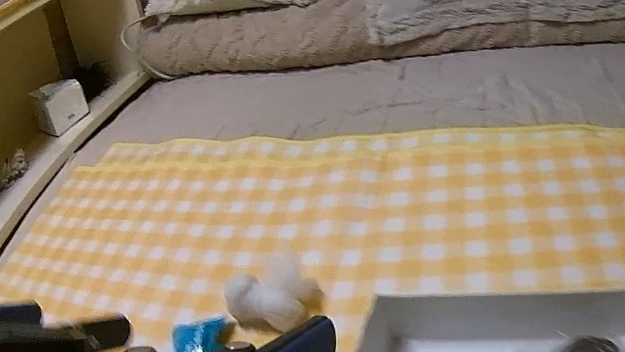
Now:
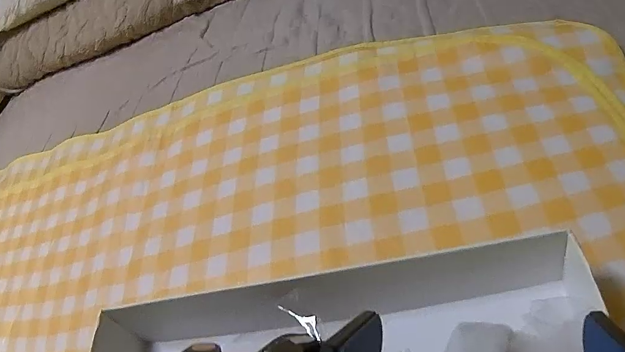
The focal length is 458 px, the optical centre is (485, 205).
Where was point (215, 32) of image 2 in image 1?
[415, 80]
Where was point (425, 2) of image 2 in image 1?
[623, 100]
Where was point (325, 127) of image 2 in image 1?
[566, 185]
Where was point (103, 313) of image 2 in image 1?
[379, 300]
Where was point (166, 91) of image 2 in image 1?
[374, 121]
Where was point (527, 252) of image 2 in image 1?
out of view
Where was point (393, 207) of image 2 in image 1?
out of view
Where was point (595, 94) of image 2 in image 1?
out of view
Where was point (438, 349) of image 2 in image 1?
out of view
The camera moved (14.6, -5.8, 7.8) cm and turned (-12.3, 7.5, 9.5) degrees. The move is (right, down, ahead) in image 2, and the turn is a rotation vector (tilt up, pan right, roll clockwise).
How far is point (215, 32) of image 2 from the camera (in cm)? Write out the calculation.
Same point in image 1: (415, 80)
Lens distortion: too large to triangulate
Estimated depth: about 52.5 cm
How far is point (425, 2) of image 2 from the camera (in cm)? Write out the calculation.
Same point in image 1: (623, 100)
Lens distortion: too large to triangulate
Estimated depth: about 49.0 cm
